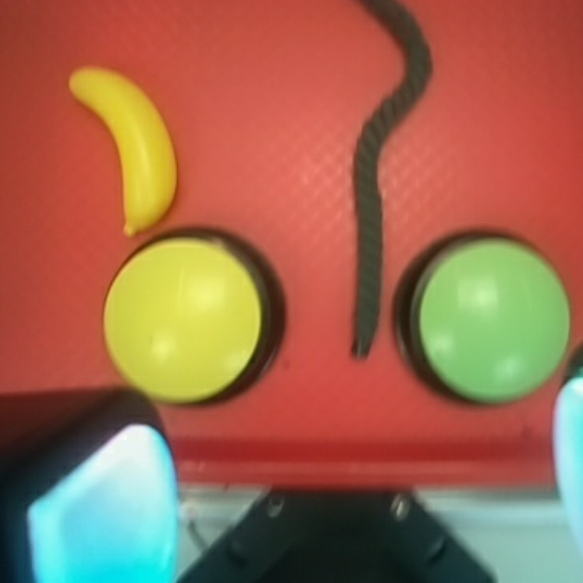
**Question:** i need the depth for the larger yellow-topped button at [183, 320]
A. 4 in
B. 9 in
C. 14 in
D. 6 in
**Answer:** B. 9 in

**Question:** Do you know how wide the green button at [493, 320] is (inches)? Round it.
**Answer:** 3 in

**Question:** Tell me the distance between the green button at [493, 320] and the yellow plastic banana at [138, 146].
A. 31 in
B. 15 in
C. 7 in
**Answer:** C. 7 in

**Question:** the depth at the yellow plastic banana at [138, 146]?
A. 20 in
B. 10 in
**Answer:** B. 10 in

